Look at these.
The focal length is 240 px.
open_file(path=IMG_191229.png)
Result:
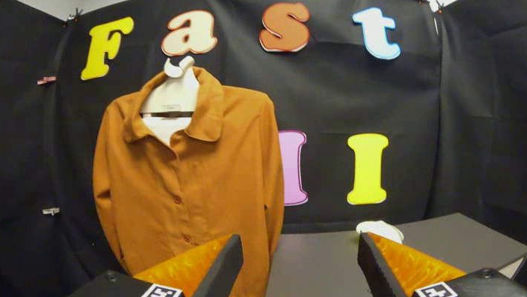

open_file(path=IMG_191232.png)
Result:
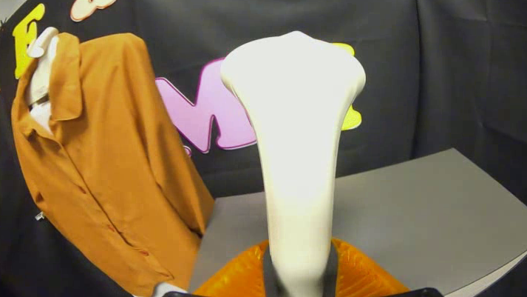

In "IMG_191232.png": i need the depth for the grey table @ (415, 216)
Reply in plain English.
The estimated depth of the grey table @ (415, 216) from the camera is 292 mm.

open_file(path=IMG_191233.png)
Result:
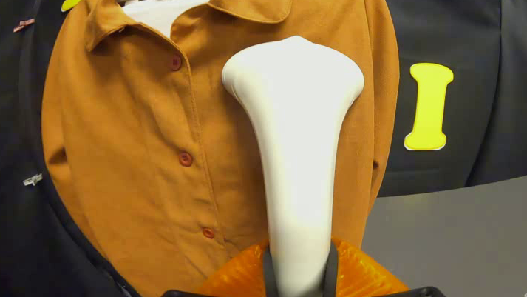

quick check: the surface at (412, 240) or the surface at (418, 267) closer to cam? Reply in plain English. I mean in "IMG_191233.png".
Comparing the surface at (412, 240) with the surface at (418, 267), the nearer to the camera is the surface at (418, 267).

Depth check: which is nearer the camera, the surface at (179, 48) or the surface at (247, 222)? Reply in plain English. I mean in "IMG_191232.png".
In the comparison between the surface at (179, 48) and the surface at (247, 222), the closer to the camera is the surface at (247, 222).

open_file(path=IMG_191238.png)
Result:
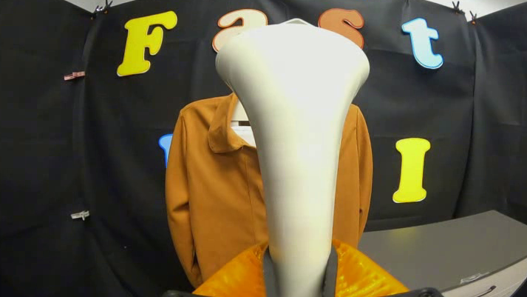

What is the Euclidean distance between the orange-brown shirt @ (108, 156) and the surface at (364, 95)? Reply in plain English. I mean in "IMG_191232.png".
The distance separating the orange-brown shirt @ (108, 156) and the surface at (364, 95) is roughly 741 mm.

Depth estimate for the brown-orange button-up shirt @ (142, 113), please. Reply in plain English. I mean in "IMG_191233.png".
The brown-orange button-up shirt @ (142, 113) appears at a camera distance of 221 mm.

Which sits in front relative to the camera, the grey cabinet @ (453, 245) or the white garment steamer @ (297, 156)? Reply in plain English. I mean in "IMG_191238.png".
When the grey cabinet @ (453, 245) and the white garment steamer @ (297, 156) are compared by distance to the camera, the closer is the white garment steamer.

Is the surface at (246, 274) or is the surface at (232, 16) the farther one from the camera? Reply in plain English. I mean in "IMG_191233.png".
Of the surface at (246, 274) and the surface at (232, 16), the one farther from the camera is the surface at (232, 16).

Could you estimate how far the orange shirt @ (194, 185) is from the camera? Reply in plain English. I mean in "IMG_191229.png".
By my estimate, the orange shirt @ (194, 185) is 464 mm from the camera.

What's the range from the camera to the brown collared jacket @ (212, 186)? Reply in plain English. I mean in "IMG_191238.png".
The brown collared jacket @ (212, 186) appears at a camera distance of 486 mm.

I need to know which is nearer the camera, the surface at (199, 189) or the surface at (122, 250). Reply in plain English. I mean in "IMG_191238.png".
Between the surface at (199, 189) and the surface at (122, 250), the one that comes first in depth is the surface at (199, 189).

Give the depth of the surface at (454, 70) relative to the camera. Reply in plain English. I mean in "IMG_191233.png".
The camera sees the surface at (454, 70) at a depth of 568 mm.

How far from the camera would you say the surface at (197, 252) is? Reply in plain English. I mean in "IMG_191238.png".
Relative to the camera, the surface at (197, 252) sits at a depth of 485 mm.

